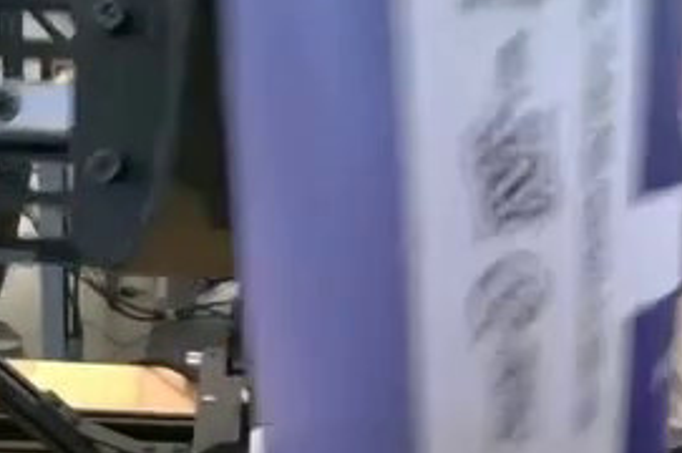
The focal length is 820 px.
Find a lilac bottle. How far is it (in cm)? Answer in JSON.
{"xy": [464, 33], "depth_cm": 6.4}
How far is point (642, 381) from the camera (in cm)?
7.6
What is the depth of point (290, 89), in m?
0.070
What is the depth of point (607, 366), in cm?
7.4
